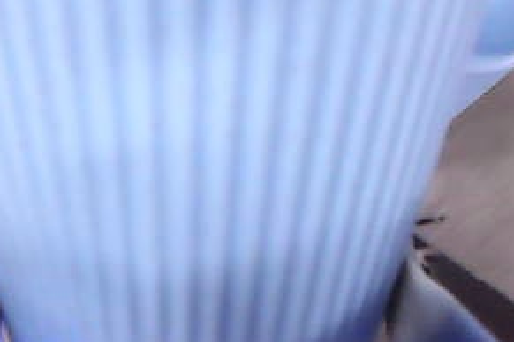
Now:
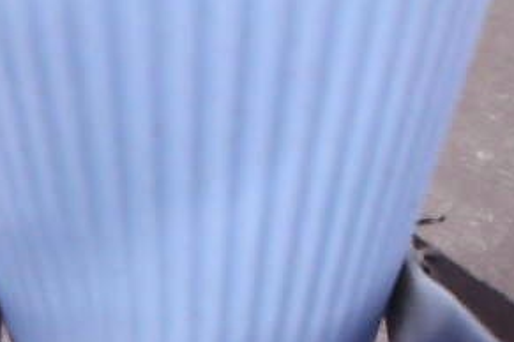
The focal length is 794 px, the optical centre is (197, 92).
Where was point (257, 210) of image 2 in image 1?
moved
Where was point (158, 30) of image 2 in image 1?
moved
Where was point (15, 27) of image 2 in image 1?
moved
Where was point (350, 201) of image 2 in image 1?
moved
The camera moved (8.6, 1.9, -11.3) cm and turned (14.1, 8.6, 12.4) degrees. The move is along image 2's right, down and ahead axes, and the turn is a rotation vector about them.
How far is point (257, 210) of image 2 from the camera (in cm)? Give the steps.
Same point in image 1: it moved, so can't triangulate
Depth by eye ≈ 8.1 cm
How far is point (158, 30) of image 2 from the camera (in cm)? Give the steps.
Same point in image 1: it moved, so can't triangulate
Depth by eye ≈ 6.7 cm
